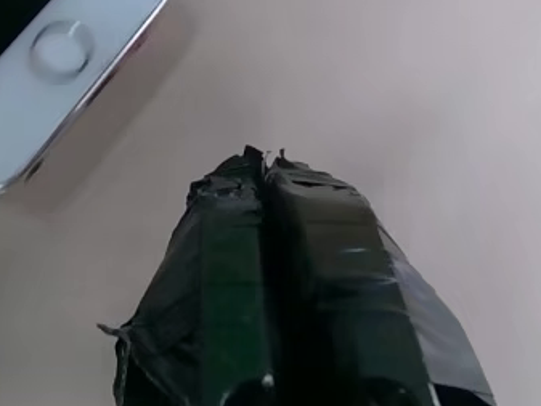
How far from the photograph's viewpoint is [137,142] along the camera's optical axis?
0.392ft

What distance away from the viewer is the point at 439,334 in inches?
2.55

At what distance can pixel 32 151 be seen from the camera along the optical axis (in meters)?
0.099

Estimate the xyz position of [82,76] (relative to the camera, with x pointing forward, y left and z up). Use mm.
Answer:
(103, 32, 21)

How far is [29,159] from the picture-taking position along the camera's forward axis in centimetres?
9.9

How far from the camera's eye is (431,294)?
6.9 cm

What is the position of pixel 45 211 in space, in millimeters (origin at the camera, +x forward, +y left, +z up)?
(109, 40, -2)

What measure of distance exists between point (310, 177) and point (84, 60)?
1.76 inches

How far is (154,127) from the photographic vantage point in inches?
4.76

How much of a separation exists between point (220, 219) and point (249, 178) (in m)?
0.015

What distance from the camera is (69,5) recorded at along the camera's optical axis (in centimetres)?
10.4

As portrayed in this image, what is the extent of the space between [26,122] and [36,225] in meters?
0.019

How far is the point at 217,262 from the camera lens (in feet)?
0.219

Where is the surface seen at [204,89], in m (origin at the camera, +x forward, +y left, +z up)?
(0.125, 0.013, 0.023)

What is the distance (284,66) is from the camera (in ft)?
0.426
